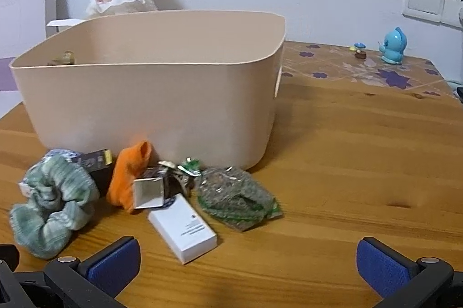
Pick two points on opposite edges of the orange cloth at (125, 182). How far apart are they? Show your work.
Real size ≈ 6.0 cm
Opposite edges: (118, 206), (138, 142)
Size in pixels = √((138 − 118)² + (206 − 142)²) = 67 px
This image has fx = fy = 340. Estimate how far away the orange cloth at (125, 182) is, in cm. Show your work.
Distance from the camera = focal length × real size / size in pixels = 340 × 6.0 / 67 = 30.4 cm
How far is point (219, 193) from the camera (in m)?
0.274
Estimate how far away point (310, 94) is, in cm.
48.7
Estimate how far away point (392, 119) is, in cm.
43.2
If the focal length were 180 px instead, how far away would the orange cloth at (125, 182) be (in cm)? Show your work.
Distance from the camera = focal length × real size / size in pixels = 180 × 6.0 / 67 = 16.1 cm
